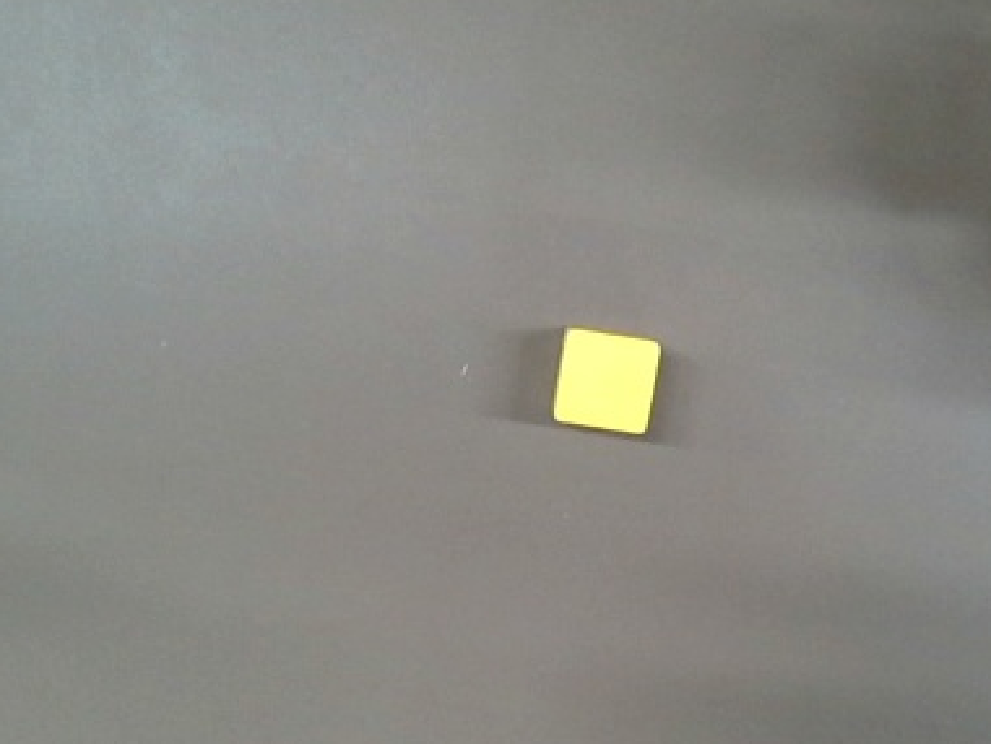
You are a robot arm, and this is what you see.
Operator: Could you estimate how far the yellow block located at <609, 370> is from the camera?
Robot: Somewhere near 0.531 m.
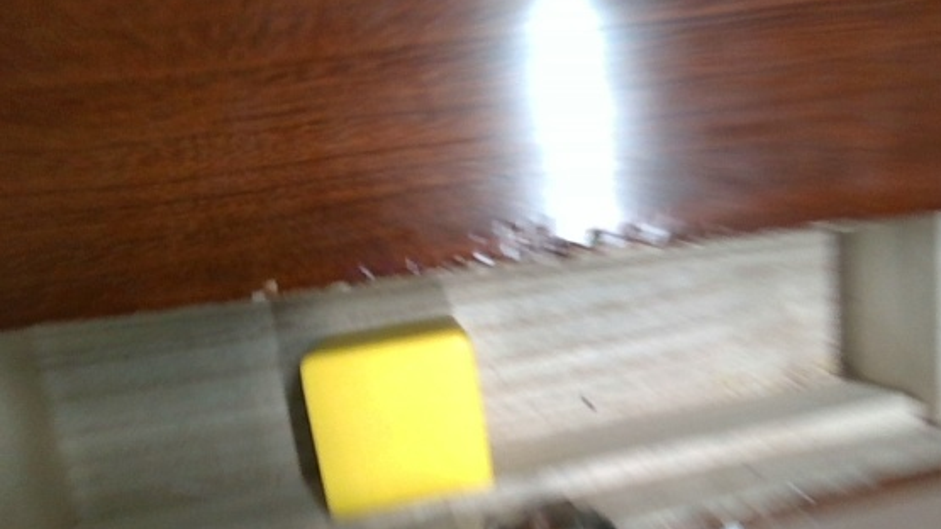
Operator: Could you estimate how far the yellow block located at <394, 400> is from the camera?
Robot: Somewhere near 0.207 m.
